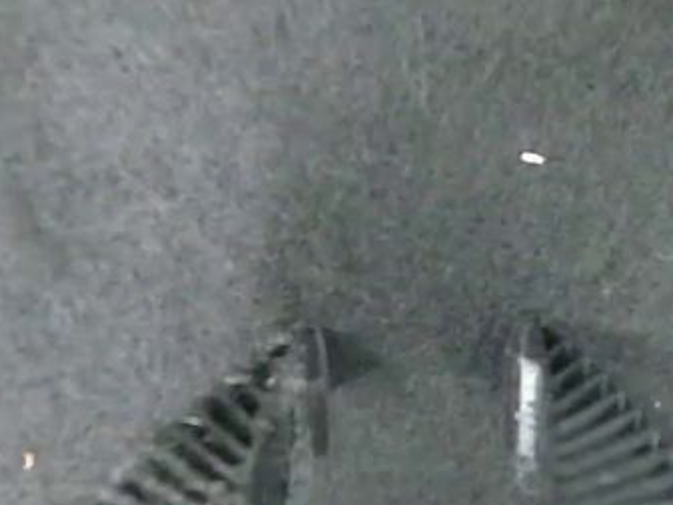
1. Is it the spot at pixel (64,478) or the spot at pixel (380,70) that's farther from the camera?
The spot at pixel (64,478).
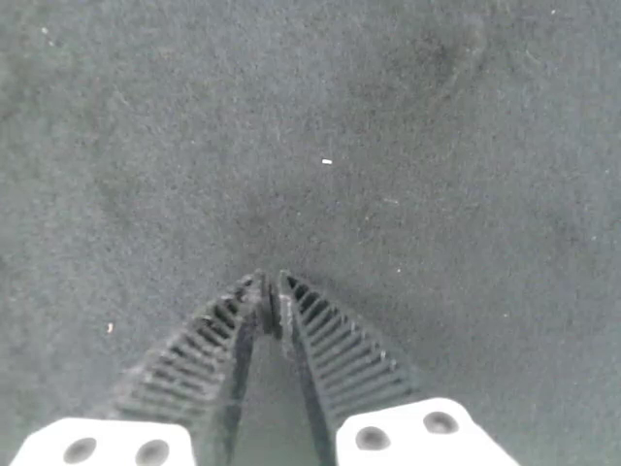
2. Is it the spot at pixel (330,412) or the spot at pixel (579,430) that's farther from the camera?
The spot at pixel (579,430).
